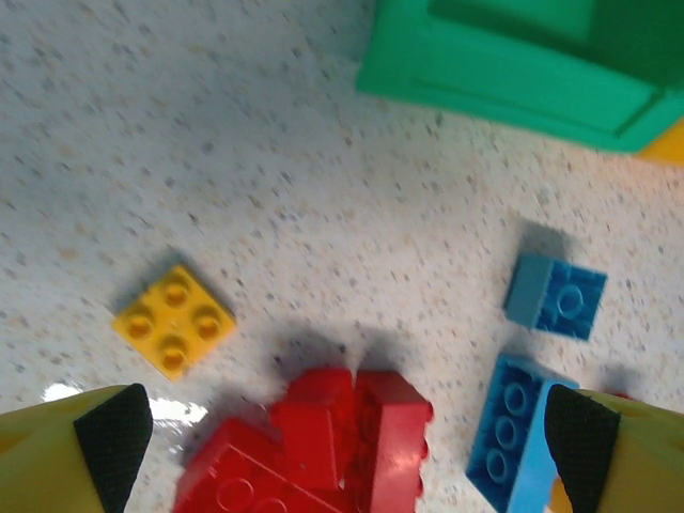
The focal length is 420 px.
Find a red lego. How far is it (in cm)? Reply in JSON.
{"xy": [392, 414], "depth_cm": 15.2}
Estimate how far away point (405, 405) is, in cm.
15.3
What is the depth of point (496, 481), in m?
0.184
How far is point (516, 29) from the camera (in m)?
0.177
